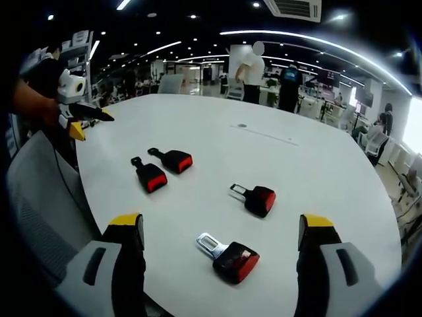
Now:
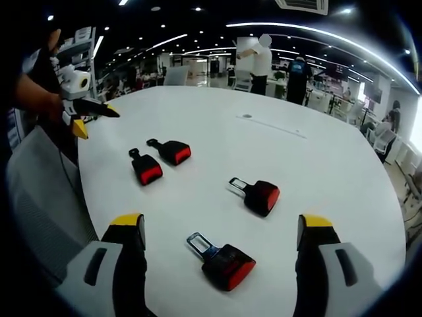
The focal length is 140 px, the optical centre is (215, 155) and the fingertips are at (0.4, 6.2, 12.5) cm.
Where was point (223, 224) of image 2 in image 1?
[227, 225]
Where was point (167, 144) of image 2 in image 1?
[169, 154]
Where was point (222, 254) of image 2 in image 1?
[229, 251]
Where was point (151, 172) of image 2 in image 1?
[156, 180]
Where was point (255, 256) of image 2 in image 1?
[258, 251]
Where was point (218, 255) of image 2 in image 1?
[226, 252]
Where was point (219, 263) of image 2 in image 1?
[227, 259]
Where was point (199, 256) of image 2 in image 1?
[209, 254]
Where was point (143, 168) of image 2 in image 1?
[148, 176]
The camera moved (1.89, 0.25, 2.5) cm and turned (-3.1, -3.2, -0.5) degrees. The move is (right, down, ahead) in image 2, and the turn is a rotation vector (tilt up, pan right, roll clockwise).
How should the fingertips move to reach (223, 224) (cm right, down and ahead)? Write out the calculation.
In image 1: (227, 225)
Lens distortion: small
Without the rotation = (227, 225) rotated by (3.1, 3.2, 0.5) degrees = (234, 216)
Shift in x = 234 - 223 = 11 px
Pixels from centre = 234 - 215 = 19 px
Depth = (focal length * move right - pixels from centre * move ahead) / shift = (140 * 1.89 - 19 * 2.5) / 11 = (264.6 - 47.5) / 11 = 217.1 / 11 = 19.7 cm
Right of the camera ≈ 1.2 cm
Down from the camera ≈ 10.6 cm
Offset = (right, down, depth) - fingertips = (1.2, 10.6, 19.7) - (0.4, 6.2, 12.5) = (0.8, 4.4, 7.2) cm
If I closed now, would that point be between the fingertips? no
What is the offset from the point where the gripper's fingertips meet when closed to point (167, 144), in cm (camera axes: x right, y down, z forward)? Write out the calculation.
In image 1: (169, 154)
Lens distortion: too large to triangulate
Depth ≈ 33.1 cm
Right of the camera ≈ -11.8 cm
Down from the camera ≈ -2.7 cm
Offset = (right, down, depth) - fingertips = (-11.8, -2.7, 33.1) - (0.4, 6.2, 12.5) = (-12.2, -8.9, 20.6) cm
If I closed now, would that point be between the fingertips? no
